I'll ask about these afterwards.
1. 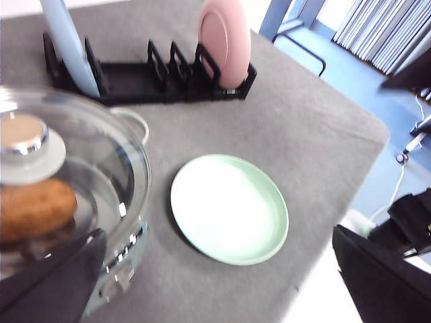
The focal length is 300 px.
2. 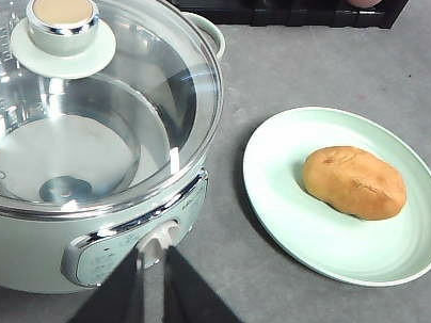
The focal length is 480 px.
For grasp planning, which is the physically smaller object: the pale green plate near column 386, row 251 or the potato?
the potato
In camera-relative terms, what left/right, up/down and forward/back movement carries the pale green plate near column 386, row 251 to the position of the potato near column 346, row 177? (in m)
0.042 meters to the left / 0.071 meters up / 0.011 meters back
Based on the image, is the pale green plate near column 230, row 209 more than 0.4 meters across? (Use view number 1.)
no
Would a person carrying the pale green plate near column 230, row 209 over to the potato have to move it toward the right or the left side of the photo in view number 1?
left
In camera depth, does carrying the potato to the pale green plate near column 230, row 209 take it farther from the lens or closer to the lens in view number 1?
farther
